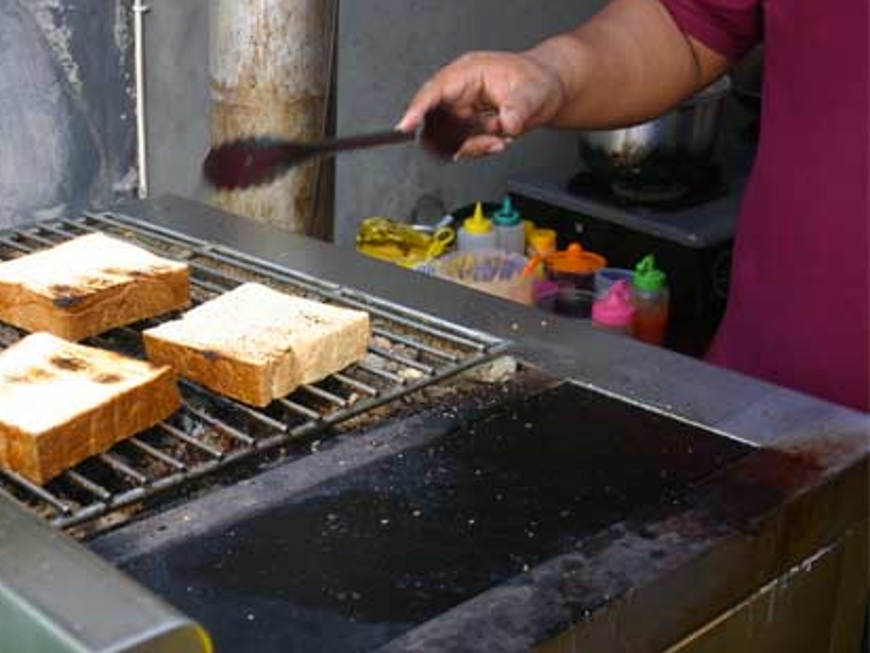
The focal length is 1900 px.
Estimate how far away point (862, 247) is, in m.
1.355
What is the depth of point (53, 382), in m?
1.135
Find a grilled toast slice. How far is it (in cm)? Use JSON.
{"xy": [43, 405], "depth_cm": 110.3}
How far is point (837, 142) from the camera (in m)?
1.361
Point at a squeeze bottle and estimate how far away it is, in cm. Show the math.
Location: (649, 302)
Edge pixels: (647, 255), (656, 344)
Apparent span = √((656 - 647)² + (344 - 255)²) = 89 px
Real span ≈ 10.2 cm
Distance from the camera = focal length × real span / apparent span = 1900 × 10.2 / 89 = 217.8 cm
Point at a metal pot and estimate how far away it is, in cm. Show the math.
Location: (660, 142)
Edge pixels: (590, 169), (721, 112)
Apparent span = √((721 - 590)² + (169 - 112)²) = 143 px
Real span ≈ 17.3 cm
Distance from the camera = focal length × real span / apparent span = 1900 × 17.3 / 143 = 229.9 cm
